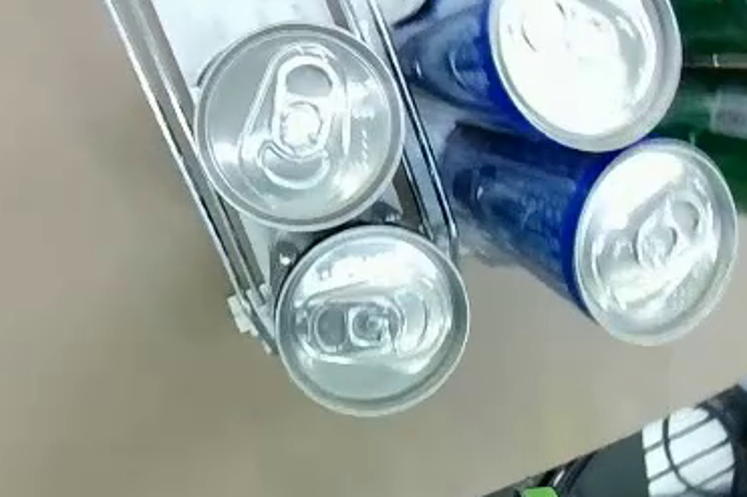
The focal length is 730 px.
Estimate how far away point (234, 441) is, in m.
0.344
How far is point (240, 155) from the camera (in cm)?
17.5
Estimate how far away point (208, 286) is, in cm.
31.8
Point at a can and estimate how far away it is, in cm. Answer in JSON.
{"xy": [373, 304], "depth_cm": 18.8}
